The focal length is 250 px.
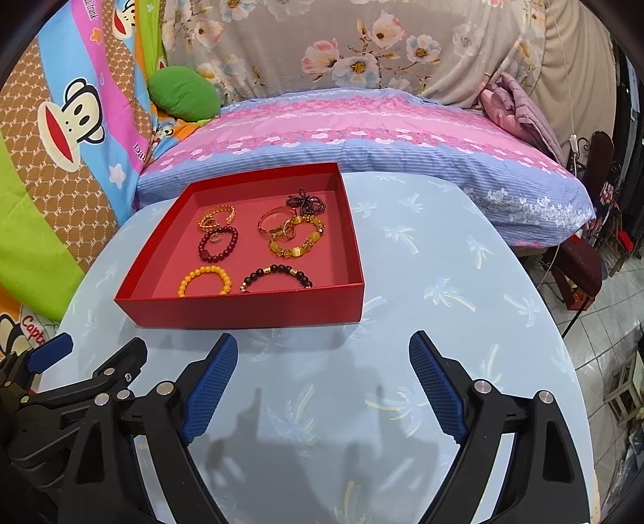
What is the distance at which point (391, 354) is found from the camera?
0.190 meters

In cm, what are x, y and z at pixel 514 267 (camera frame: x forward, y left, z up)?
(24.3, -23.8, 0.5)

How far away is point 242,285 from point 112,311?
0.650 feet

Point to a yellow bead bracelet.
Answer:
(204, 281)

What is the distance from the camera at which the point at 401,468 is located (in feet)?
0.414

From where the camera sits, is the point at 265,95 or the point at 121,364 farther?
the point at 265,95

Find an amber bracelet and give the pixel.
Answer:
(297, 239)

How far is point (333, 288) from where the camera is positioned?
17.7cm

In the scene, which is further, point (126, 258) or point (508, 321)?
point (126, 258)

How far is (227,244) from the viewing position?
30.3 centimetres

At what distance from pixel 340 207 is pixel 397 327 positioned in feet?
0.577

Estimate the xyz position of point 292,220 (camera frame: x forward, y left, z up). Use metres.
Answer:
(0.316, 0.039, 0.065)

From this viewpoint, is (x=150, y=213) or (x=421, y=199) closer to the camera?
(x=421, y=199)

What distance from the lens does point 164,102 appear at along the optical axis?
0.610 metres

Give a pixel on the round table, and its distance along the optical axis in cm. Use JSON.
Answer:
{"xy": [463, 282], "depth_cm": 23.3}

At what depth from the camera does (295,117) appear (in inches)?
25.51

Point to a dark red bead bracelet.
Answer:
(218, 243)

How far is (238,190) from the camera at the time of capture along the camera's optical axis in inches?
14.33

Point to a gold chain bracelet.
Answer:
(215, 218)

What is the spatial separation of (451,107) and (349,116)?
0.645 m

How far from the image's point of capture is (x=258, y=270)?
0.256 m

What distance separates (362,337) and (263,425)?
0.355 ft
